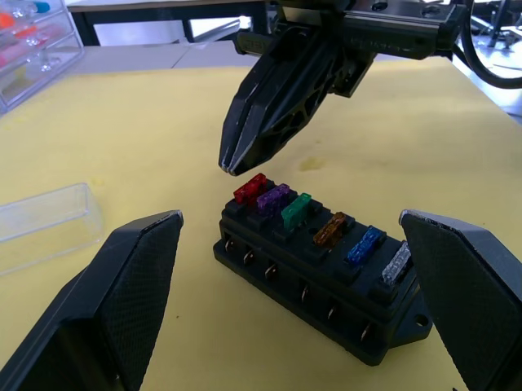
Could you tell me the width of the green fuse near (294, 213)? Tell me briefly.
Around 1.0 cm across.
